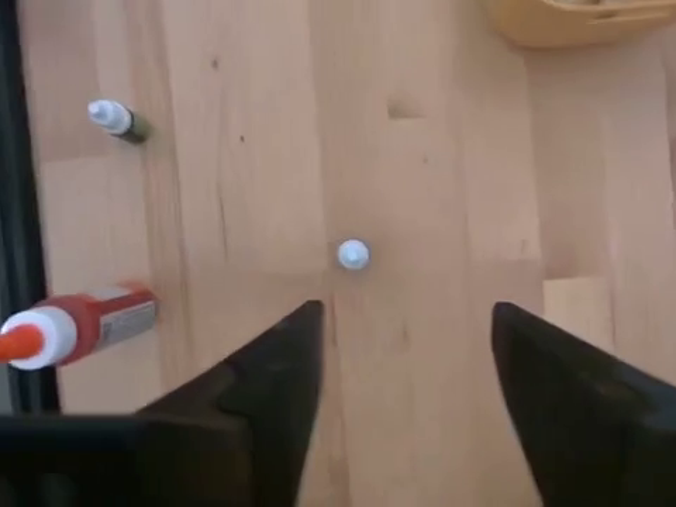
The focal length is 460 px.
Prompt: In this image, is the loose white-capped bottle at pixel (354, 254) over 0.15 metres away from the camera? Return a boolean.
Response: True

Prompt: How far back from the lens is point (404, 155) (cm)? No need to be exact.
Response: 30 centimetres

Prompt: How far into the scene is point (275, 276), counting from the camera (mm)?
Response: 305 millimetres

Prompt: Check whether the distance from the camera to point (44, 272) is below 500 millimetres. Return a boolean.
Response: True

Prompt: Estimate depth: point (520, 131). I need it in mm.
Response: 292 millimetres

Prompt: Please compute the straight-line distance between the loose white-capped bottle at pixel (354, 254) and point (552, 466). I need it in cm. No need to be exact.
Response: 19 centimetres

